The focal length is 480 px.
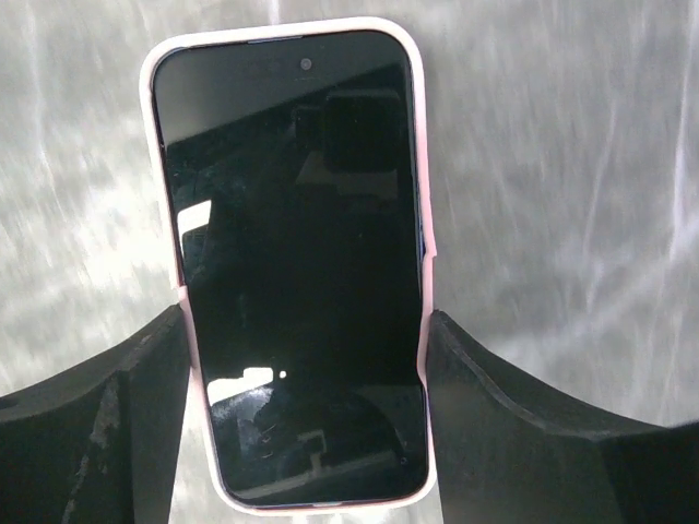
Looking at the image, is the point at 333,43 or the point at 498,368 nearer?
the point at 498,368

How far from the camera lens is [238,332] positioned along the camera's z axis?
0.466 feet

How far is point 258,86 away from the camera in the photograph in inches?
4.99

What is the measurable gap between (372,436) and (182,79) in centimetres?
11.9

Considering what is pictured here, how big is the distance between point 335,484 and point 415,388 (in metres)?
0.042

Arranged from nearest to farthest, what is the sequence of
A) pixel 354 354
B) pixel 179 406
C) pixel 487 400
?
pixel 487 400 < pixel 179 406 < pixel 354 354

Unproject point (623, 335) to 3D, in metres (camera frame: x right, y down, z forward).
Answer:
(0.085, 0.023, 0.150)

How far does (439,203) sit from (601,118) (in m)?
0.049

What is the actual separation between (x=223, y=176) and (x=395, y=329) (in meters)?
0.067

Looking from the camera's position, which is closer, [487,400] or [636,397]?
[487,400]

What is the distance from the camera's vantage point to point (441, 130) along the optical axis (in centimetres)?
13.5

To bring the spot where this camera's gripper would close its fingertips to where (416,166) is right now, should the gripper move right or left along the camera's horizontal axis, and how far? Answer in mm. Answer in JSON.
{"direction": "right", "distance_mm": 30}

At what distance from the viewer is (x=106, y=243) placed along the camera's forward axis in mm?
150

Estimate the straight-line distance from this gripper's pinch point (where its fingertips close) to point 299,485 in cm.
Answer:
5.5

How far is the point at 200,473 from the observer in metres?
0.173

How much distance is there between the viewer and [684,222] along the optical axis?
139 millimetres

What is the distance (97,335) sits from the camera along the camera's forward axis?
6.27 inches

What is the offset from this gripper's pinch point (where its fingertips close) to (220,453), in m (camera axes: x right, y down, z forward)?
(-0.030, 0.044, 0.002)

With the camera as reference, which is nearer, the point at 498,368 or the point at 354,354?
the point at 498,368

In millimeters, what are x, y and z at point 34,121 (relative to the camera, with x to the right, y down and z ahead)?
(-97, -43, 140)

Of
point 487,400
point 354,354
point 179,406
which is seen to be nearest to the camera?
point 487,400

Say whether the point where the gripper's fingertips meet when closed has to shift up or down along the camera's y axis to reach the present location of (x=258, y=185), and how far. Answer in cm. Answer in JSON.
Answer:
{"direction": "up", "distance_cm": 4.0}

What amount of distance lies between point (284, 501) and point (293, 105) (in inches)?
4.87

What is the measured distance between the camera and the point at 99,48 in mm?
134

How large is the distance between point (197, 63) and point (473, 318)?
0.361ft

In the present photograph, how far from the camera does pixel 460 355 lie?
0.337 feet

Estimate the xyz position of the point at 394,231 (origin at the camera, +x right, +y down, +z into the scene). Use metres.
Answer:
(0.013, -0.009, 0.136)
